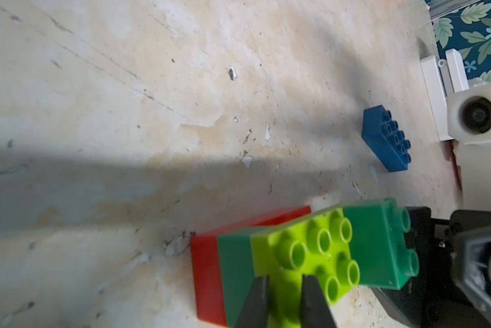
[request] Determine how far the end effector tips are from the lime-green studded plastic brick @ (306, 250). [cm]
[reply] 1.5 centimetres
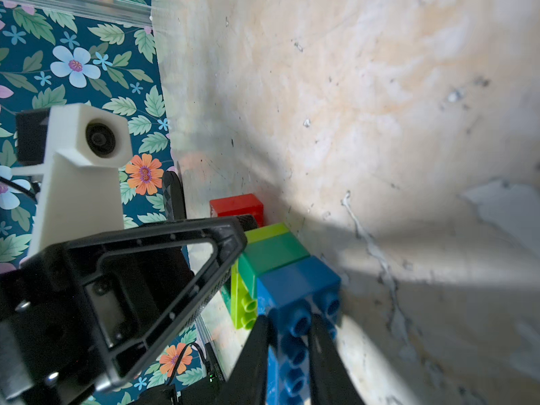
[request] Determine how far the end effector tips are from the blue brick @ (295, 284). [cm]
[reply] 1.8 centimetres
